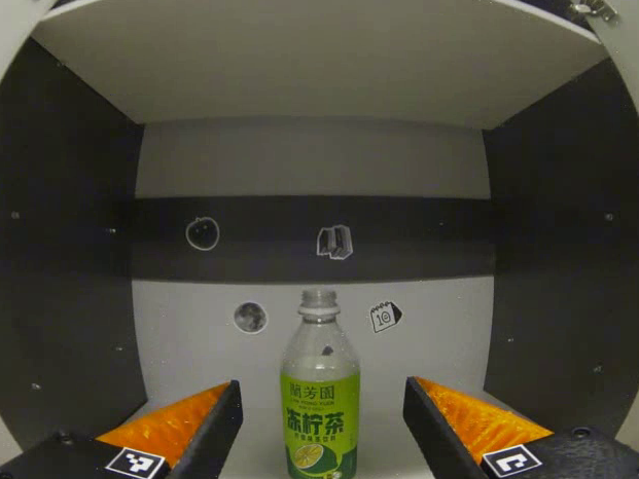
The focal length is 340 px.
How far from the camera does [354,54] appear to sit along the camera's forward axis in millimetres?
243

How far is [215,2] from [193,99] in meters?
0.16

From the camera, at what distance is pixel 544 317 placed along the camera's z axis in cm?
28.4

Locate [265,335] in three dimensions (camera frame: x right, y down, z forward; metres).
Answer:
(-0.061, 0.123, 0.354)

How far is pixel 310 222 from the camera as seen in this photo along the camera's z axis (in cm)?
36.6

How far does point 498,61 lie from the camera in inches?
8.84

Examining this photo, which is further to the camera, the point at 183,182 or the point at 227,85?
the point at 183,182

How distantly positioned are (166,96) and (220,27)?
0.446 ft

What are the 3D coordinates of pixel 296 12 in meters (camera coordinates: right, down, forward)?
(-0.017, -0.186, 0.184)

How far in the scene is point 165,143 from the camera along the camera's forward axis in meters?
0.36

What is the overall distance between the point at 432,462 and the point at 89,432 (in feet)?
1.03

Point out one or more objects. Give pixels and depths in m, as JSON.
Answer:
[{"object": "bottle", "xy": [320, 405], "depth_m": 0.194}]

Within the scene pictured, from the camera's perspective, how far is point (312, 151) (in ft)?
1.22

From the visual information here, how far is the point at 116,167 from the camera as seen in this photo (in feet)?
1.04

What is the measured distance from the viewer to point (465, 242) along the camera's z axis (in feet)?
1.26

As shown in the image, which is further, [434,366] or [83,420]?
[434,366]

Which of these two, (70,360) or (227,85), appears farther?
(227,85)

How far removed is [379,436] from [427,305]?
188 millimetres
